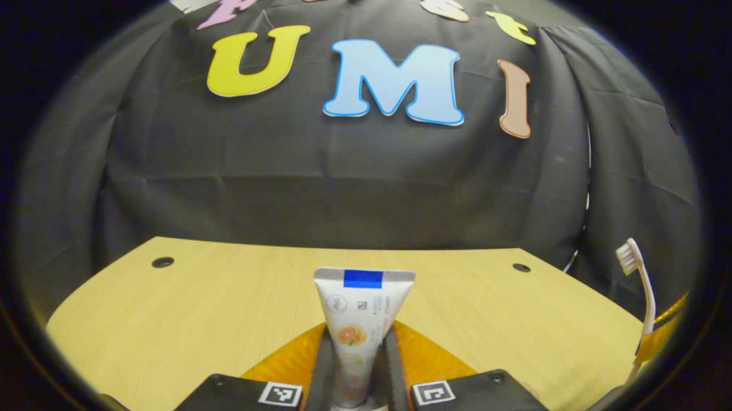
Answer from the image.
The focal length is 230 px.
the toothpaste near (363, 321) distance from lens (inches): 3.8
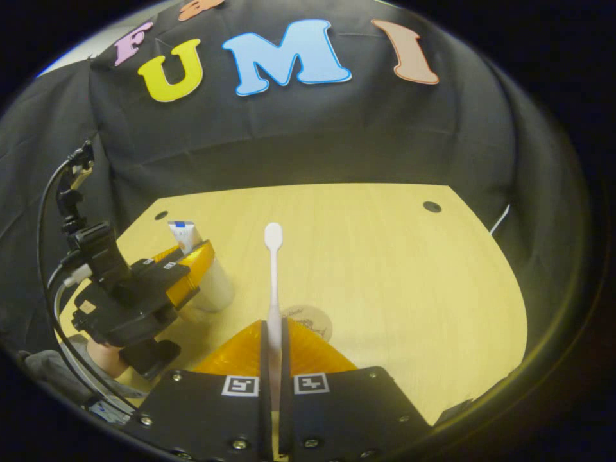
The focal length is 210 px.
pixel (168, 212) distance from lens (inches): 20.8
